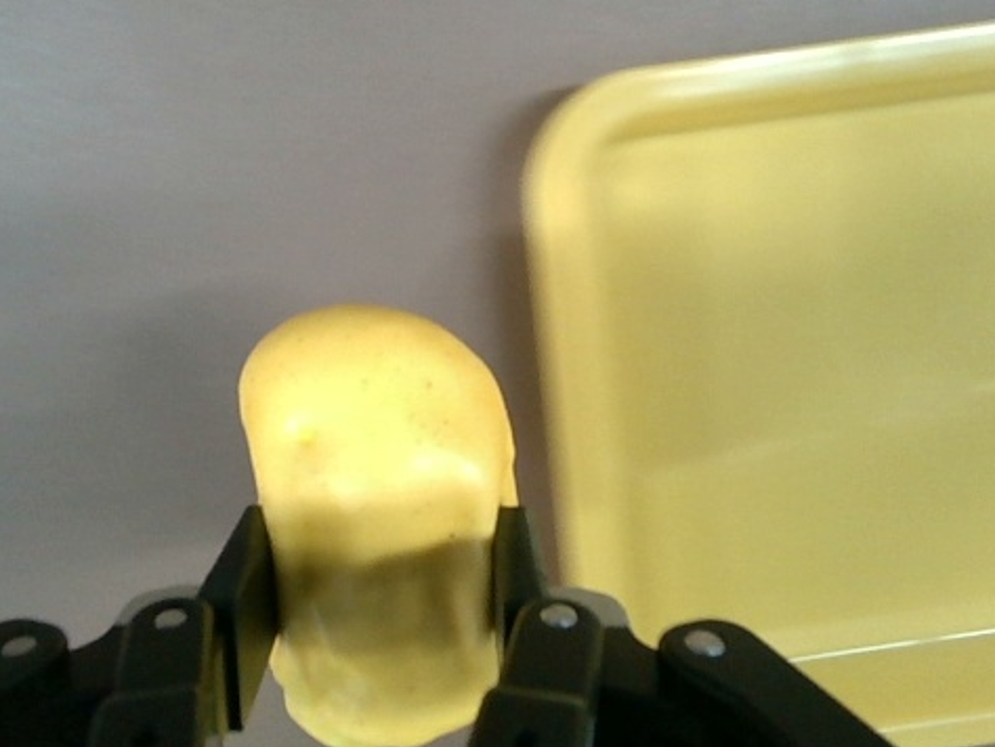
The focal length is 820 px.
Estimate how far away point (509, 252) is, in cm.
27.7
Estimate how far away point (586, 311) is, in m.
0.28
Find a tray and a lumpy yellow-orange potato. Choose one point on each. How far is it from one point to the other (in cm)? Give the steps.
Tray: at (817, 261), depth: about 27.5 cm
Lumpy yellow-orange potato: at (378, 433), depth: about 14.3 cm
Offset across the image: about 14.3 cm
Depth offset = 27.5 - 14.3 = 13.2 cm
Distance = sqrt(offset across the image^2 + depth offset^2) = sqrt(14.3^2 + 13.2^2) = 19.5 cm
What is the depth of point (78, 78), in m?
0.26
